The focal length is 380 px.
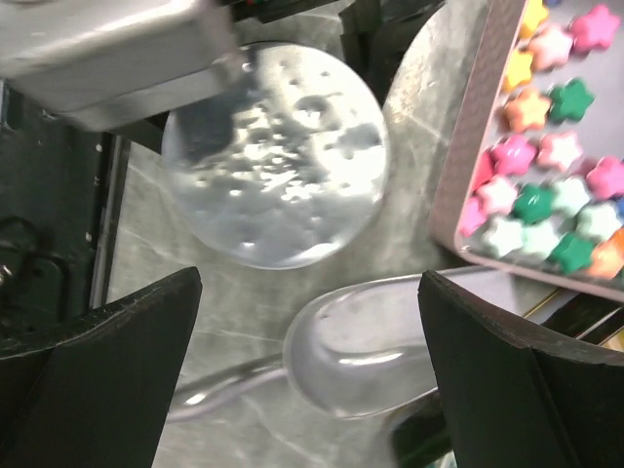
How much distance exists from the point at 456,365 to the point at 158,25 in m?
0.106

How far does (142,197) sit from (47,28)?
194 millimetres

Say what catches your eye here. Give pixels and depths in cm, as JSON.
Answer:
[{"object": "silver scoop", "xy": [370, 341], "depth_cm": 25.6}, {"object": "round silvery container", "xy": [273, 156], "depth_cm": 14.1}]

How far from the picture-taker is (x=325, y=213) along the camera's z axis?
142 mm

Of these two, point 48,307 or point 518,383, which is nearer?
point 518,383

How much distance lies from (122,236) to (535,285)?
27.0 centimetres

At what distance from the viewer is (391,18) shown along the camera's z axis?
0.121 m

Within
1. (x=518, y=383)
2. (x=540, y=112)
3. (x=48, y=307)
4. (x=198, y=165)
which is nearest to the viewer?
(x=518, y=383)

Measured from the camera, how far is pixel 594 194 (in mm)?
225

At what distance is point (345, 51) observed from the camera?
194 mm

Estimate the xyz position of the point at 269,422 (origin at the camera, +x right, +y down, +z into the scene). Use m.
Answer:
(-0.035, 0.134, 0.267)

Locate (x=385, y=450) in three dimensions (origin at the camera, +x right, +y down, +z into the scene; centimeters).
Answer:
(4.7, 15.5, 26.9)

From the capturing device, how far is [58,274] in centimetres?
24.5

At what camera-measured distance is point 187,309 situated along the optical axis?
139 mm

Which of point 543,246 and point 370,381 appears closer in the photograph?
point 543,246

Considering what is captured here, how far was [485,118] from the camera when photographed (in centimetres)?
18.9

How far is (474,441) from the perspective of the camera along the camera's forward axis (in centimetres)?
9.4

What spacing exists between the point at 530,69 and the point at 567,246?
0.106m
